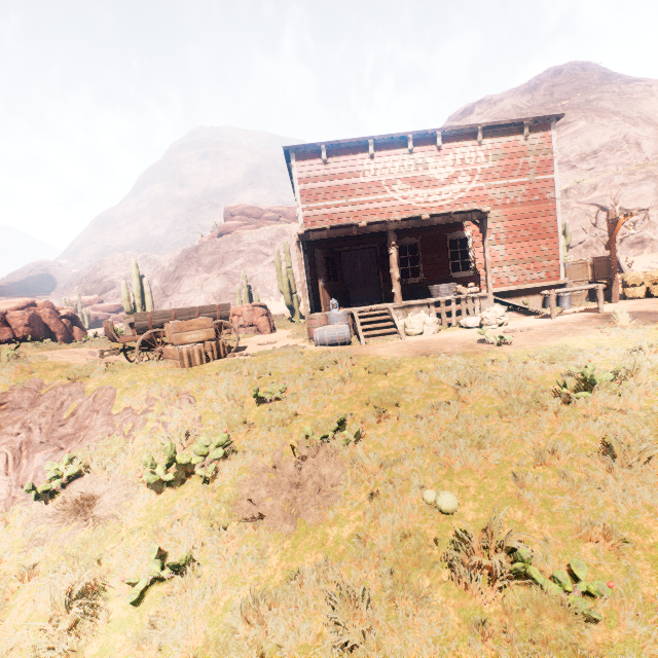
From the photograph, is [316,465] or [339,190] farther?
[339,190]

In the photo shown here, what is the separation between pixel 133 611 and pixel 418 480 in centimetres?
324

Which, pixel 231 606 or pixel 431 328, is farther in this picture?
pixel 431 328

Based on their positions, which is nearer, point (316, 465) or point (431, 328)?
point (316, 465)

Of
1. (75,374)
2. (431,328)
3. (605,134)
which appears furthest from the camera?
(605,134)

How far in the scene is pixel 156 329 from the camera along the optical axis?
8.97 metres

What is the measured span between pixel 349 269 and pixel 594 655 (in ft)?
63.3

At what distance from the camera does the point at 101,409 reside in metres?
6.61

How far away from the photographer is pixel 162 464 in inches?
205

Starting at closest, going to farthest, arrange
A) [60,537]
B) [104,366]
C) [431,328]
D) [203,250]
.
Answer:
[60,537]
[104,366]
[431,328]
[203,250]

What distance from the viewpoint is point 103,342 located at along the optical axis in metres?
12.5

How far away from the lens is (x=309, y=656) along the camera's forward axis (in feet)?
8.42

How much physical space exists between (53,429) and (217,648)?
5.55m

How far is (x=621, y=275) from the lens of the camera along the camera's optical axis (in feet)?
45.1

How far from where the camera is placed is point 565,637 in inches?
90.5

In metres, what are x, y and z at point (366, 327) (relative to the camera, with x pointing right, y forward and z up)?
(1.15, 10.06, 0.05)

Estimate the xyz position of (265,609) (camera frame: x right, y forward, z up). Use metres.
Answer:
(-0.56, 2.90, -2.47)

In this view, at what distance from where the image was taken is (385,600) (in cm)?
285

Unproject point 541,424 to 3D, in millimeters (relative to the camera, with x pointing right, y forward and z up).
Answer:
(2775, 4301, -1243)

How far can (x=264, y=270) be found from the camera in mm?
42000

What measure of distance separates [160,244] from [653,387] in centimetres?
8956

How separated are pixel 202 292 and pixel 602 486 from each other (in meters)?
45.4

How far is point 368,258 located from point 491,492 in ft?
59.3
